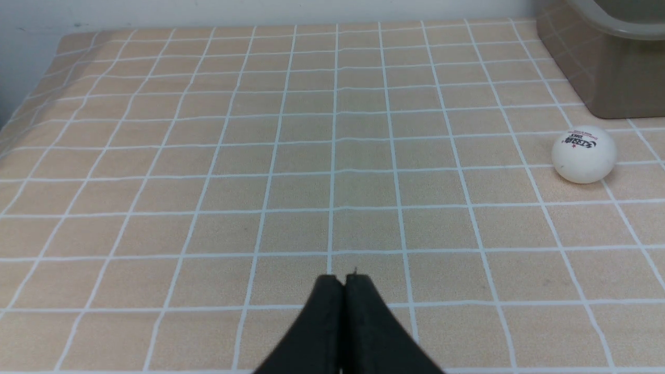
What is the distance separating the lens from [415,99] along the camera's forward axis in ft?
1.383

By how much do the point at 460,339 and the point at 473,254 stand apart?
60 millimetres

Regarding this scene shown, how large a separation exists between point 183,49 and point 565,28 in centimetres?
37.8

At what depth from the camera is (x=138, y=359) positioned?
9.92 inches

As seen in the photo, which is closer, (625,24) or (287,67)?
(625,24)

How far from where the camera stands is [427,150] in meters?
0.368

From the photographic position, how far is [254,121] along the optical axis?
0.410 metres

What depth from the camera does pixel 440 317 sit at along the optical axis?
0.260m

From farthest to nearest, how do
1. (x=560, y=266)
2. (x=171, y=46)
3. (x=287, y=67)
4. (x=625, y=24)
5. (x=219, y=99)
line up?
(x=171, y=46)
(x=287, y=67)
(x=219, y=99)
(x=625, y=24)
(x=560, y=266)

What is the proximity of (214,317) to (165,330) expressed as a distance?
1.08 inches

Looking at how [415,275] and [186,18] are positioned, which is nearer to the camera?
[415,275]

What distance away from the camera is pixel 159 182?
35.8 cm

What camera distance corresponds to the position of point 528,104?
40.5 cm

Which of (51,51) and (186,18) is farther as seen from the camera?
(51,51)

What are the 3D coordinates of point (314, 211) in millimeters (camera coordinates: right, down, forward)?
(-12, 17, 326)

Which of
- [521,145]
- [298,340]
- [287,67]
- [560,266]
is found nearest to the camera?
[298,340]

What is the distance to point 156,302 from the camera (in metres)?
0.278

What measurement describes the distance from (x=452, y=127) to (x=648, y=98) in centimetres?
14.5

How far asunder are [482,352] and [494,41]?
355 mm

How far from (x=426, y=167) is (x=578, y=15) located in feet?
0.554

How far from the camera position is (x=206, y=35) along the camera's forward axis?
538 mm

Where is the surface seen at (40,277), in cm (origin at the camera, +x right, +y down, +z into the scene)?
(-18.3, 5.6, 29.7)

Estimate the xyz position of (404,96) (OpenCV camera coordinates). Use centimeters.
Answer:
(6.5, -8.2, 42.5)
